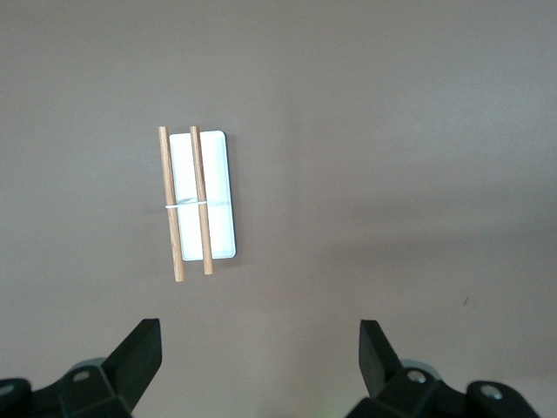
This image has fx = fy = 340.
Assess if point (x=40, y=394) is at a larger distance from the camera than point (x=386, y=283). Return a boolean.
False
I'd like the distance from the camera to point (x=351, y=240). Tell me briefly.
About 65.4 cm.
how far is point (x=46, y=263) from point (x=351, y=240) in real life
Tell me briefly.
60.4 cm or so.
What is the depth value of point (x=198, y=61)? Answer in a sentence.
The depth is 62.1 cm.
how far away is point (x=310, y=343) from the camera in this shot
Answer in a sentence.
I'd say 67.7 cm.
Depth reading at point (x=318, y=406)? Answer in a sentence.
I'd estimate 69.2 cm.
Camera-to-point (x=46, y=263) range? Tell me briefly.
About 66.4 cm from the camera.
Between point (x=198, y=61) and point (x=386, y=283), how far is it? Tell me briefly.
Approximately 55.4 cm.
